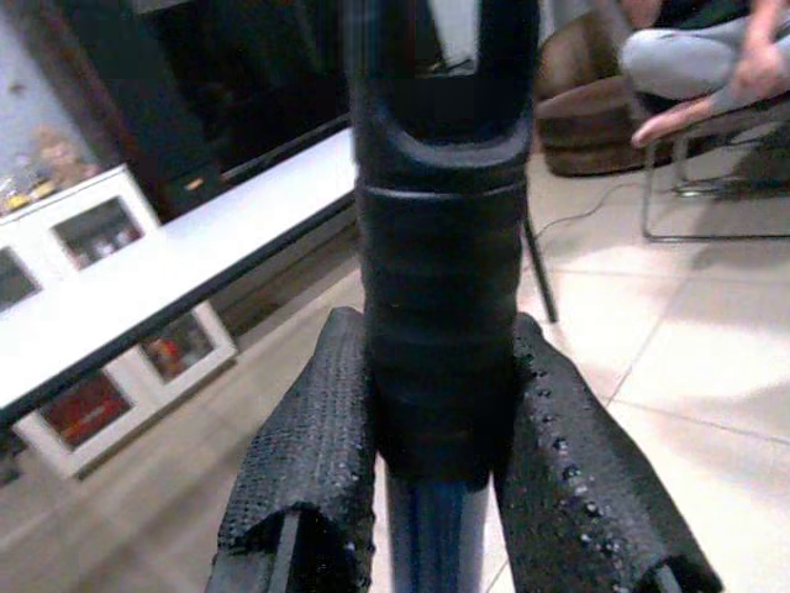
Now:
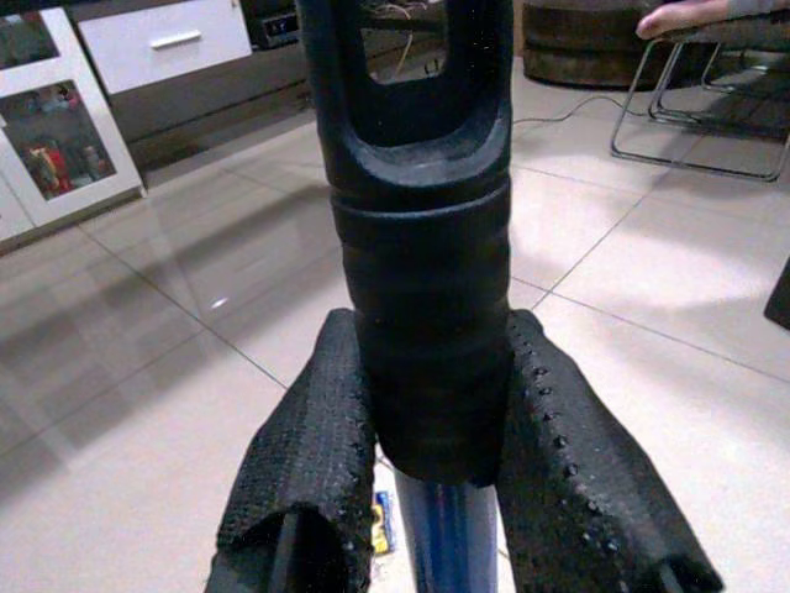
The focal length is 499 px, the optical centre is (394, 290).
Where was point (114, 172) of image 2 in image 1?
[214, 346]
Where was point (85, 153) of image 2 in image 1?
[191, 336]
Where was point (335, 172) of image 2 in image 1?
on the gripper
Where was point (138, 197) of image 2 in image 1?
[235, 363]
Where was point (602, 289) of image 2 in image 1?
[661, 387]
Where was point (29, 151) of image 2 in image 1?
[150, 344]
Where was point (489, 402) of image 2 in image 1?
on the gripper
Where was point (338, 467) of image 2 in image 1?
on the gripper
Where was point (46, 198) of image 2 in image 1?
[165, 381]
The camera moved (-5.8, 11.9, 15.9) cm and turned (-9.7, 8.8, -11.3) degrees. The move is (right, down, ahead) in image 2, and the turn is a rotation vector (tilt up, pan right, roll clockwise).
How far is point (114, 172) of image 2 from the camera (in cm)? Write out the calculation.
Same point in image 1: (214, 346)
Lens distortion: small
Corrected for the turn = (214, 346) rotated by (9.7, -8.8, 11.3) degrees = (122, 216)
Shift in y = 216 - 172 = 44 px
Pixels from centre = 216 - 290 = -74 px
Depth = (focal length · move down - pixels from centre · move ahead) / shift = (499 · 11.9 - (-74) · 15.9) / 44 = (5938.1 - (-1176.6)) / 44 = 7114.7 / 44 = 161.7 cm
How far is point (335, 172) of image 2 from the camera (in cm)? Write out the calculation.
Same point in image 1: it moves with the camera, so can't triangulate
Depth by eye ≈ 6.3 cm
